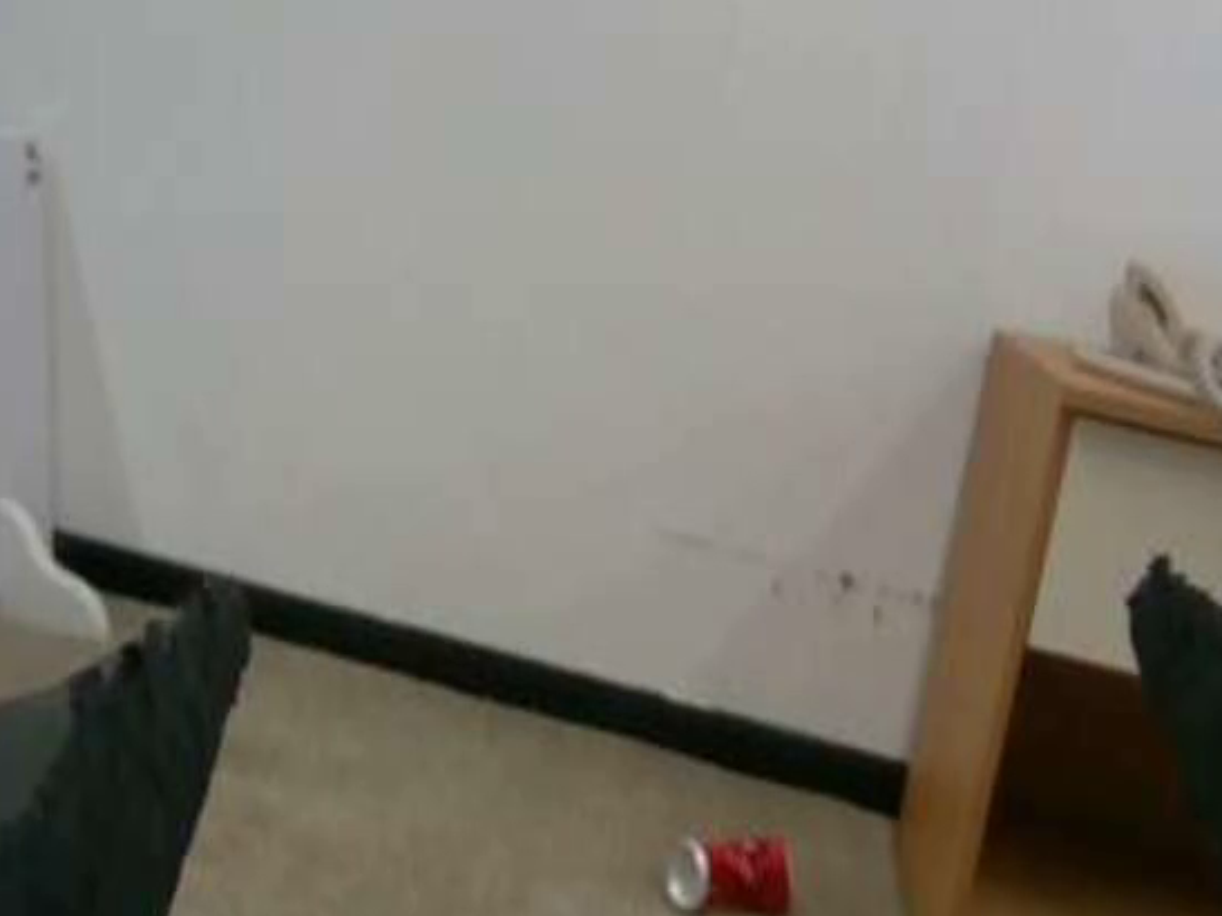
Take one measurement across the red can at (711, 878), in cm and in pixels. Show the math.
Real size ~ 12.3 cm
Opposite edges: (666, 878), (791, 878)
Size in pixels = 791 - 666 = 125 px
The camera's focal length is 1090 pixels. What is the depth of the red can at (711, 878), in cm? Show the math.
Depth = focal length * real size / size in pixels = 1090 * 12.3 / 125 = 107.3 cm
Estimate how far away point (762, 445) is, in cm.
120.4
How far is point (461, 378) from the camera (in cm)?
124.4
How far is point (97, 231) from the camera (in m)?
1.28
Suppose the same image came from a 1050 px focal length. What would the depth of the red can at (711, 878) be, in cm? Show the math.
Depth = focal length * real size / size in pixels = 1050 * 12.3 / 125 = 103.3 cm
